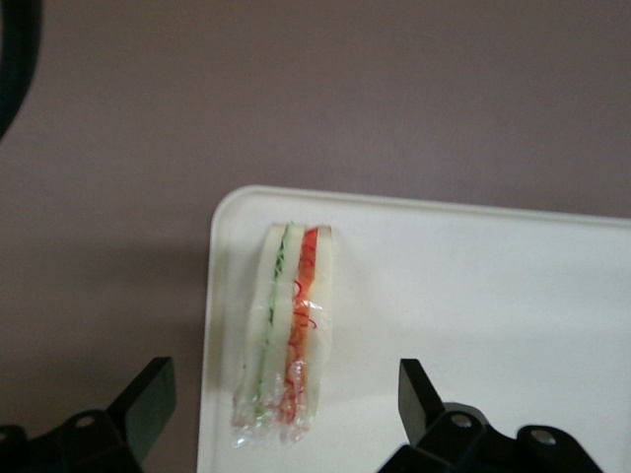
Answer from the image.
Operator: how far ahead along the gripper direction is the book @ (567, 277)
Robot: no book in this image
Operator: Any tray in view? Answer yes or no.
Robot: yes
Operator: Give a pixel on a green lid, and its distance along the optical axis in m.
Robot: not in this picture
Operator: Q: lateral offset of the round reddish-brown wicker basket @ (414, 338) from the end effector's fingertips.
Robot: no round reddish-brown wicker basket in this image
